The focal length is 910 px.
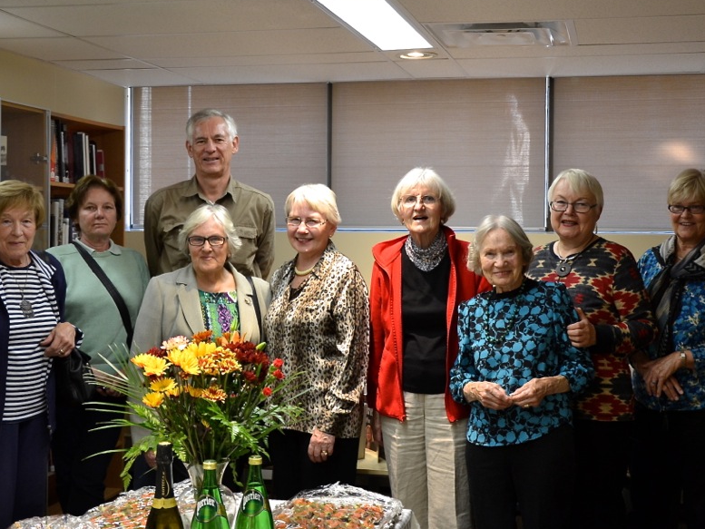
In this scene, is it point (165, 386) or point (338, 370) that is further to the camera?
point (338, 370)

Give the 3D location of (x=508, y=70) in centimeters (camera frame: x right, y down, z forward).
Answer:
(95, -119, 553)

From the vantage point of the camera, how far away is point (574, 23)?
414 cm

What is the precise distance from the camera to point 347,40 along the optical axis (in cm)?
463

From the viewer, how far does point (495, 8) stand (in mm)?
3878

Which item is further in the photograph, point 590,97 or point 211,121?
point 590,97

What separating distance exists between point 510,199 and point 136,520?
421 cm

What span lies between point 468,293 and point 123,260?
140cm

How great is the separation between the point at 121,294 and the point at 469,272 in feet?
4.45

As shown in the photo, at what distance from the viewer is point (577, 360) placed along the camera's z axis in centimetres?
293

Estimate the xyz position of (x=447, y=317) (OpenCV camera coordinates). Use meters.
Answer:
(0.34, 0.19, 3.22)

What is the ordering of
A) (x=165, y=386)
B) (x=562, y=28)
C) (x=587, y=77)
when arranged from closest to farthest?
(x=165, y=386), (x=562, y=28), (x=587, y=77)

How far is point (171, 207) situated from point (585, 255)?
170 centimetres

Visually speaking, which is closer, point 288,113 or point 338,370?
point 338,370

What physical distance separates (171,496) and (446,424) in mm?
1420

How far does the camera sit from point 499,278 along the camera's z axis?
298cm

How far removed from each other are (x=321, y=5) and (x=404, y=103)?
2.34m

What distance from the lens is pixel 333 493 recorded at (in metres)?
2.52

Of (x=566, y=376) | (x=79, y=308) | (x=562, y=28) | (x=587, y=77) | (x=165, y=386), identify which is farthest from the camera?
(x=587, y=77)

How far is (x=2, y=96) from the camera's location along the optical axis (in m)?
4.88

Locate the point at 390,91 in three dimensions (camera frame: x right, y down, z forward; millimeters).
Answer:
(259, -1178, 6163)

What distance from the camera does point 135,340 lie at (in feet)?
10.6

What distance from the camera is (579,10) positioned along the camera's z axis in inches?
153
